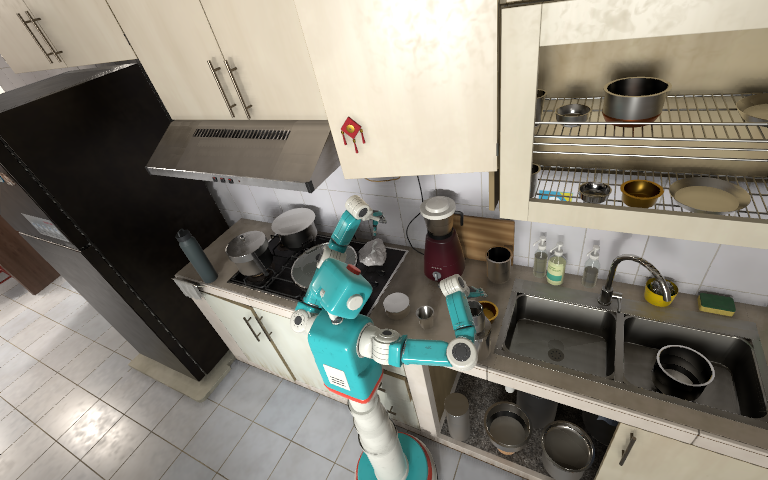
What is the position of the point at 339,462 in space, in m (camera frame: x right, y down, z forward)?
(-0.236, 1.181, 1.974)

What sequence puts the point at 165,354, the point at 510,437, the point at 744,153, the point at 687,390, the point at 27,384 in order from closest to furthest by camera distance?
1. the point at 744,153
2. the point at 687,390
3. the point at 510,437
4. the point at 165,354
5. the point at 27,384

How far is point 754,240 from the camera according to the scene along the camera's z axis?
0.905m

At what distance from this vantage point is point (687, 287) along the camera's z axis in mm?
1399

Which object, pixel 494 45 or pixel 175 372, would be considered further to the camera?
pixel 175 372

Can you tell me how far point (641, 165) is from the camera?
1.195m

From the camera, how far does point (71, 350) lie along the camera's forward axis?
301.9 centimetres

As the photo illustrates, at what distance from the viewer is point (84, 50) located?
159.2 centimetres

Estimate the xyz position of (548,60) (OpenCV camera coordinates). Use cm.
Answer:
(49.7, -54.3, 112.5)

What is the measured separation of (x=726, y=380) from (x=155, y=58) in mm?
2390

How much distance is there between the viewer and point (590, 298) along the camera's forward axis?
1.473 metres

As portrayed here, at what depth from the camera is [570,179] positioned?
133.5 cm

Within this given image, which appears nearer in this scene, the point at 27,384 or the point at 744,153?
the point at 744,153

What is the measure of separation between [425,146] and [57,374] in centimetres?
340.6

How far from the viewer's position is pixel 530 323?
1617 mm

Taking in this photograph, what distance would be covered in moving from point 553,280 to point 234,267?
1.622 meters

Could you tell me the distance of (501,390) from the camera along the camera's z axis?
6.721ft

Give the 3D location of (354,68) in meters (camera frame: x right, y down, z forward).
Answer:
(-0.079, -0.459, 0.995)

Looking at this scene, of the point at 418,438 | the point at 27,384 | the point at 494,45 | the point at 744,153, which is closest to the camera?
the point at 494,45

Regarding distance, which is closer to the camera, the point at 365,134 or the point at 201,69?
the point at 365,134

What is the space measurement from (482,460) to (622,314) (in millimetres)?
1022

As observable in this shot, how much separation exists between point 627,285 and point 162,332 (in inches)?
94.64

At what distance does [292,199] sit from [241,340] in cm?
95.2
